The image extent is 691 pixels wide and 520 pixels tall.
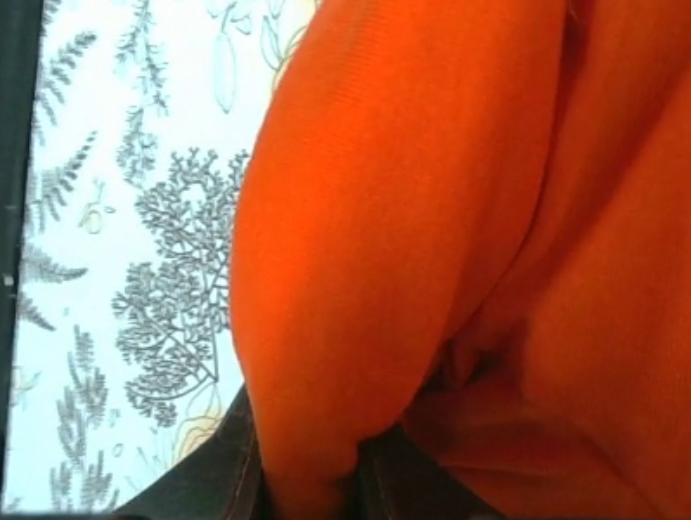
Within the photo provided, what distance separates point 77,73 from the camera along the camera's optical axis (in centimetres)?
21.3

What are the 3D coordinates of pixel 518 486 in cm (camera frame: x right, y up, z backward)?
(3.1, -4.0, -12.0)

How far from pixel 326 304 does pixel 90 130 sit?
0.481 feet

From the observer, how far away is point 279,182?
0.312ft

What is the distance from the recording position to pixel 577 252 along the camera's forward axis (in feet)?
0.394

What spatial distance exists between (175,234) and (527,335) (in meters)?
0.107

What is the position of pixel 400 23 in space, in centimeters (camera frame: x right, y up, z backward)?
(0.7, 3.2, -9.5)

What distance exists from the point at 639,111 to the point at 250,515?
0.295 ft

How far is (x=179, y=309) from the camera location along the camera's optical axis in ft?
0.626

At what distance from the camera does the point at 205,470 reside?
0.293 ft

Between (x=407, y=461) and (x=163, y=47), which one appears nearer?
(x=407, y=461)

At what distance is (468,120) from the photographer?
3.84 inches

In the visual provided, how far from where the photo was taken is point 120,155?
203mm

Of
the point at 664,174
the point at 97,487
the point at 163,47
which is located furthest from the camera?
the point at 97,487

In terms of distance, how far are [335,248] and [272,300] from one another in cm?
1.1

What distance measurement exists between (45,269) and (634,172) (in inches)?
7.36

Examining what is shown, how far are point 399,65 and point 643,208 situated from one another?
50 millimetres

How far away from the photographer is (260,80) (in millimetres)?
171

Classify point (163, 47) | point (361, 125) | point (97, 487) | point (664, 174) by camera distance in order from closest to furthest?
point (361, 125), point (664, 174), point (163, 47), point (97, 487)

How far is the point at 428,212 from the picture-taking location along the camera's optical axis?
0.097m

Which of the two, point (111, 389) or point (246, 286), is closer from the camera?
point (246, 286)

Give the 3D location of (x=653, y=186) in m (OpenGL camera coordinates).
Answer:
(0.051, 0.012, -0.115)

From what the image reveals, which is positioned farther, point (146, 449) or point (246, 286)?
point (146, 449)
